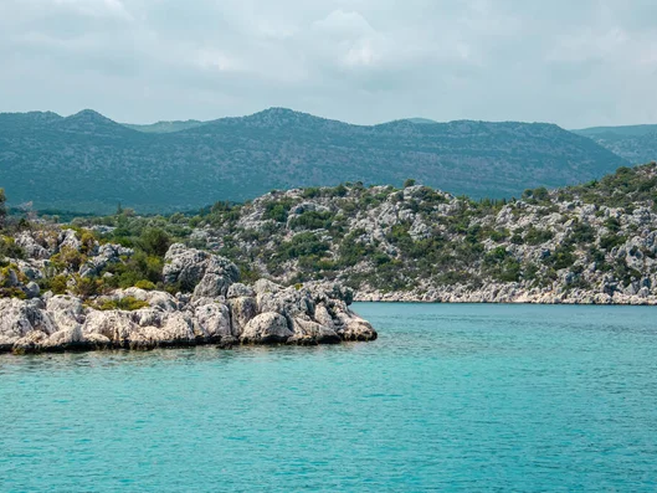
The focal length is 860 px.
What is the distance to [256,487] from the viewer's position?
28.1 meters

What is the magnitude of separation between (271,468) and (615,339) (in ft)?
183

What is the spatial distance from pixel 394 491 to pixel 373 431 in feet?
28.0

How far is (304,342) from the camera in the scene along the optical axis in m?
67.5

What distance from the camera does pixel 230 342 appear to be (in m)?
65.0

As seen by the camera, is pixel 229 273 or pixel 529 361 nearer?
pixel 529 361

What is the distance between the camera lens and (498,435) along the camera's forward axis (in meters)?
35.3

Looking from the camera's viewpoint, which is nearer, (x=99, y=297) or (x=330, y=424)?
(x=330, y=424)

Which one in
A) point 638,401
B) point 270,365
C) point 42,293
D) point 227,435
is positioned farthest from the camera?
point 42,293

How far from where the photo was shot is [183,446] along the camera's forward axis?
33.5m

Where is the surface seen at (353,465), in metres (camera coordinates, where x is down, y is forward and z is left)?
(7.84, 30.83, -0.89)

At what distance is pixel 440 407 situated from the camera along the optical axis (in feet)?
136

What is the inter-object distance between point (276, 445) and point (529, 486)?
1036cm

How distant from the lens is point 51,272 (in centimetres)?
7377

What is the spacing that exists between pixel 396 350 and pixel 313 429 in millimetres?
29725

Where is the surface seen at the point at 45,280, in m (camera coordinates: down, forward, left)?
(2.79, 71.09, 23.54)

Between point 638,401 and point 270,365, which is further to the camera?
point 270,365

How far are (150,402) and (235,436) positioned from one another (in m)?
8.22

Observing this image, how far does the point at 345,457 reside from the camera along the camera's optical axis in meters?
31.9

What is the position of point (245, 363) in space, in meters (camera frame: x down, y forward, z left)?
(7.66, 56.28, 5.46)

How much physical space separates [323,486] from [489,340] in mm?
50591

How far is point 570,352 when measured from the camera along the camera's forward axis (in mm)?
66987

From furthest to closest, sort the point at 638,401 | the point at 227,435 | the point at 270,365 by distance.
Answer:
the point at 270,365 → the point at 638,401 → the point at 227,435
